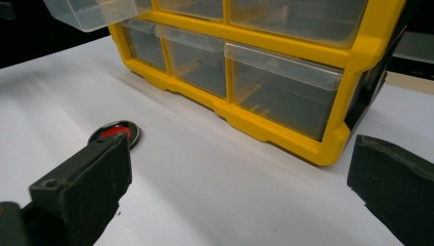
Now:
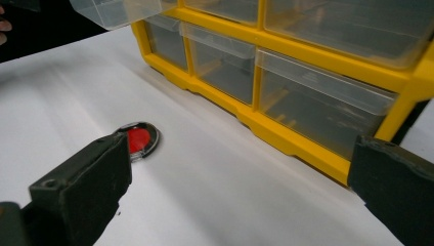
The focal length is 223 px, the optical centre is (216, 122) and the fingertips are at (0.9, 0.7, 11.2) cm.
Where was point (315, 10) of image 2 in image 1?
[279, 8]
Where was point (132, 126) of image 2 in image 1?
[114, 125]
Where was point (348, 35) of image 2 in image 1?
[304, 25]
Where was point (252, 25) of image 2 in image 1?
[219, 21]
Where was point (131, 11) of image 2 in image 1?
[108, 16]
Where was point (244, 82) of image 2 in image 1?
[220, 79]
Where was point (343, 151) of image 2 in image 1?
[310, 131]
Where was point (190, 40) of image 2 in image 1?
[166, 41]
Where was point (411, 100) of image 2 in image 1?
[354, 73]
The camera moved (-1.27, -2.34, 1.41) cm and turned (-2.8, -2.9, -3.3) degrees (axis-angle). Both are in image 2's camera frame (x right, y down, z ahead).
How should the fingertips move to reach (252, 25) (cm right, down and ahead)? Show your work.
In image 1: (219, 21)
Lens distortion: small
Without the rotation = (219, 21) rotated by (2.8, 2.9, 3.3) degrees = (237, 8)
Parallax in y = 8 - 25 = -17 px
Pixels from centre = 8 - 122 = -114 px
Depth = (focal length × move down - pixels from centre × move ahead) / parallax = (223 × (-2.34) - (-114) × 1.41) / (-17) = (-521.82 - (-160.74)) / (-17) = -361.08 / (-17) = 21.2 cm
Right of the camera = (x - centre x) × depth / focal length = (252 - 216) × 21.2 / 223 = 3.4 cm
Down from the camera = (y - centre y) × depth / focal length = (25 - 122) × 21.2 / 223 = -9.2 cm
From the fingertips = (right, down, depth) - fingertips = (3.4, -9.2, 21.2) - (0.9, 0.7, 11.2) = (2.5, -9.9, 10.0) cm
Is that point where the fingertips would close? no
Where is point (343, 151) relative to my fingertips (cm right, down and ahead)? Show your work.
In image 1: (310, 131)
Lens distortion: small
Without the rotation = (310, 131) rotated by (2.8, 2.9, 3.3) degrees = (323, 126)
Parallax in y = 126 - 151 = -25 px
Pixels from centre = 126 - 122 = 4 px
Depth = (focal length × move down - pixels from centre × move ahead) / parallax = (223 × (-2.34) - 4 × 1.41) / (-25) = (-521.82 - 5.64) / (-25) = -527.46 / (-25) = 21.1 cm
Right of the camera = (x - centre x) × depth / focal length = (343 - 216) × 21.1 / 223 = 12.0 cm
Down from the camera = (y - centre y) × depth / focal length = (151 - 122) × 21.1 / 223 = 2.7 cm
From the fingertips = (right, down, depth) - fingertips = (12.0, 2.7, 21.1) - (0.9, 0.7, 11.2) = (11.1, 2.0, 9.9) cm
Is that point where the fingertips would close? no
